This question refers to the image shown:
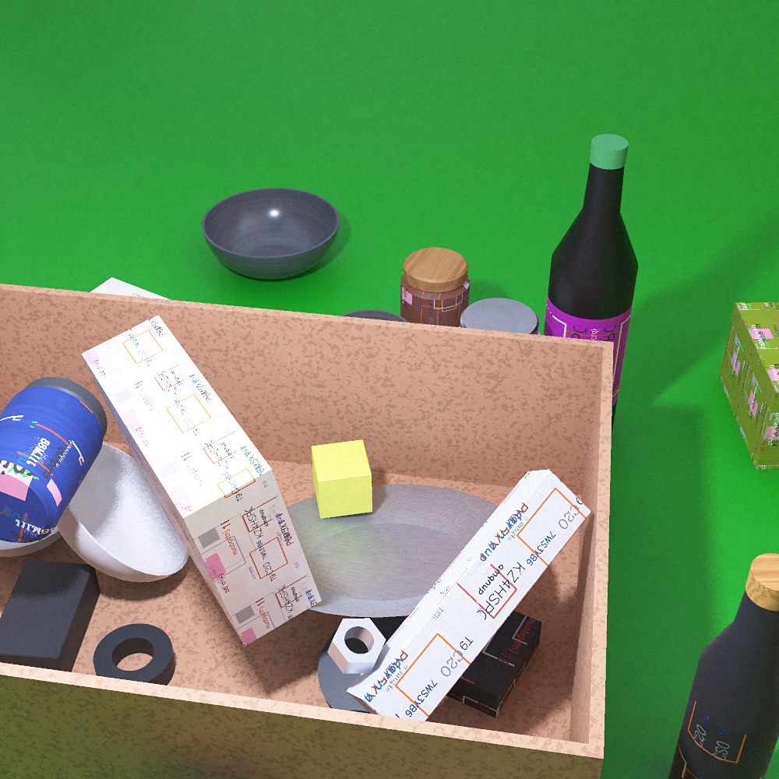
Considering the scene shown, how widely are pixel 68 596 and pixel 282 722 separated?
30.6 cm

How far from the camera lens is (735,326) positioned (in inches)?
45.11

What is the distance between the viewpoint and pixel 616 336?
104.3 cm

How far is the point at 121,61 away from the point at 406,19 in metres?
0.481

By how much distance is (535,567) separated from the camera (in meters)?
0.807

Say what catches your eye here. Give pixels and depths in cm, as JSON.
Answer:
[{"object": "jar", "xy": [45, 454], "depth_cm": 83.0}]

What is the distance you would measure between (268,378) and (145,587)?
209 millimetres

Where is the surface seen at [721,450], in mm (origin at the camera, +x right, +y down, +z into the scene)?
(317, 58, 1115)

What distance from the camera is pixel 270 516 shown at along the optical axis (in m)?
0.770

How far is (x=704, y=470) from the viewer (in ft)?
3.587

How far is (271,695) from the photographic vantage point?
0.890m

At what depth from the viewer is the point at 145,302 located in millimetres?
1008

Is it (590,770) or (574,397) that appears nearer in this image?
(590,770)

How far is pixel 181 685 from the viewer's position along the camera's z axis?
0.897 m

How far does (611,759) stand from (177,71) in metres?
1.312

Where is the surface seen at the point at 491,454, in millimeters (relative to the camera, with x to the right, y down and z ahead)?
(92, 58, 1050)

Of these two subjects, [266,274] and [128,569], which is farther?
[266,274]

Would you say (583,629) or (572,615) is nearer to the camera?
(583,629)
